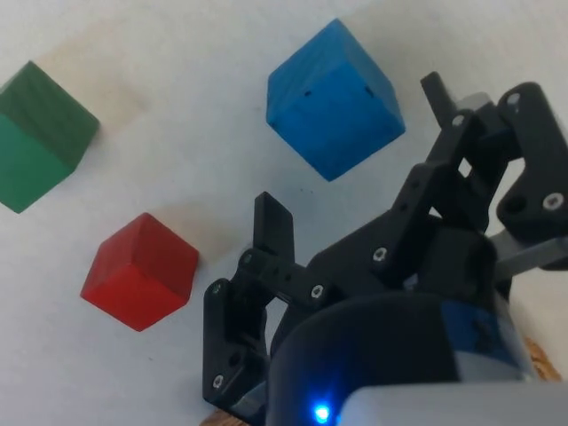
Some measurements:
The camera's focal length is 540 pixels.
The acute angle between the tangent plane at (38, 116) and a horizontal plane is 89 deg.
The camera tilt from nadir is 40 deg.
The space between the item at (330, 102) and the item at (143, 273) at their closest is 12.8 cm.
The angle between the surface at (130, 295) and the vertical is 89 deg.
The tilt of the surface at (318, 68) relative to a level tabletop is 89 deg.
